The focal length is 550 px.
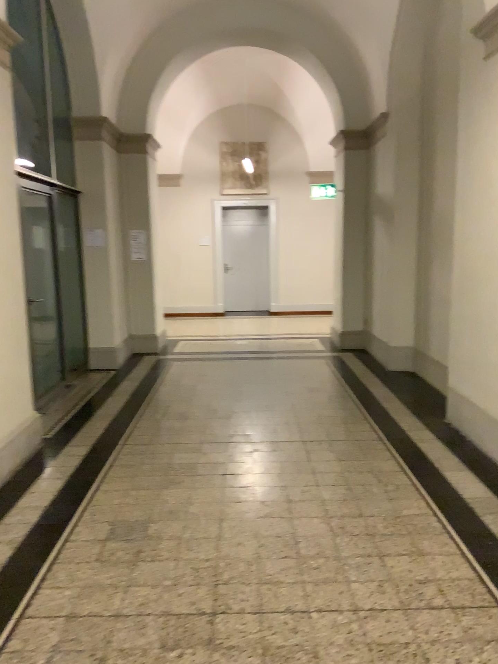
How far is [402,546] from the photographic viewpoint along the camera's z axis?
2.83m

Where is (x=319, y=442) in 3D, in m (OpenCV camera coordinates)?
(0.54, 0.85, 4.27)

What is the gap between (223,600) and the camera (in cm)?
242

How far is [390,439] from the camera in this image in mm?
4297

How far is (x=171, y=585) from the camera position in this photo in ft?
8.32

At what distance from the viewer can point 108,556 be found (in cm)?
276

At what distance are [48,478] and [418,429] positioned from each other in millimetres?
2823

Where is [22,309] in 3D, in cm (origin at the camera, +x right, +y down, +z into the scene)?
(-158, -16, 386)

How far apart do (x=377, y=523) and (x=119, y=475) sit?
5.60 ft

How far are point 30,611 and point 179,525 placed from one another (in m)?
0.88

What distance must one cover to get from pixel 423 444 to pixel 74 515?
8.21ft

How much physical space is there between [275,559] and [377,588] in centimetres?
50

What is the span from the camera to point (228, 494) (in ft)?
11.2

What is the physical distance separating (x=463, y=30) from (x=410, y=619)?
13.7 feet

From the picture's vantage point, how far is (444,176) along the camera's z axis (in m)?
4.62

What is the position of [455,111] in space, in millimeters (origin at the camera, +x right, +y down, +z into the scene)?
(1647, -1764, 4399)

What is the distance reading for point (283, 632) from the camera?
222cm

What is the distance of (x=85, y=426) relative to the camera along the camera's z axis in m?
4.74
